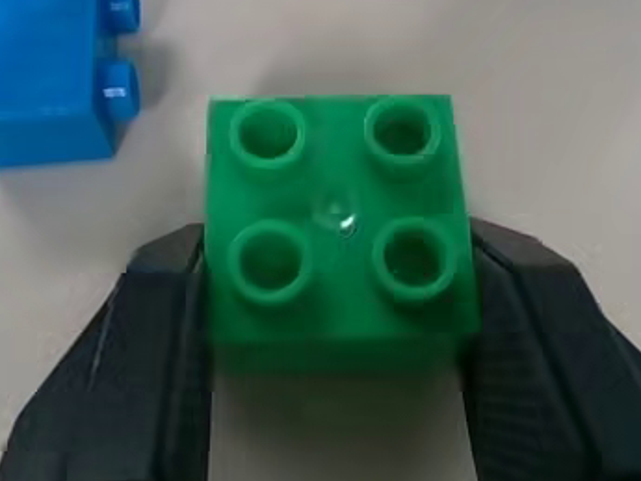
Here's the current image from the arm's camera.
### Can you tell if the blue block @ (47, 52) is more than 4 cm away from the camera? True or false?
True

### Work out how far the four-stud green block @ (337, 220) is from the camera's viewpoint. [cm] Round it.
8 cm

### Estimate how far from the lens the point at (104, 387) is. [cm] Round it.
7 cm

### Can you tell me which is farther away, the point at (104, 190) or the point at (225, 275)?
The point at (104, 190)

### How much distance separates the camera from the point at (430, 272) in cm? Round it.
8 cm

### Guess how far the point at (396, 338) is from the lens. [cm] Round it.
8 cm

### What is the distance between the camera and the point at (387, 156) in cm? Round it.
8 cm

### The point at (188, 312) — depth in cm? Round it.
7 cm

